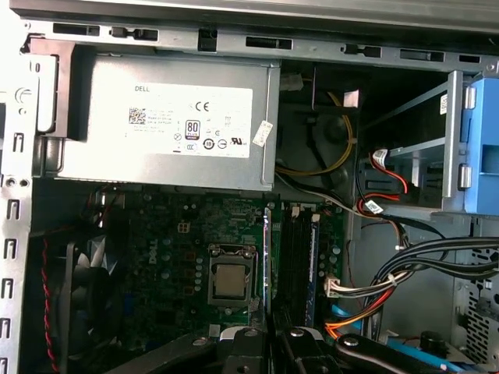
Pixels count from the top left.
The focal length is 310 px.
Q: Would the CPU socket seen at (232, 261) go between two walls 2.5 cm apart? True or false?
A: False
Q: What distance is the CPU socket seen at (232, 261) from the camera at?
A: 326 mm
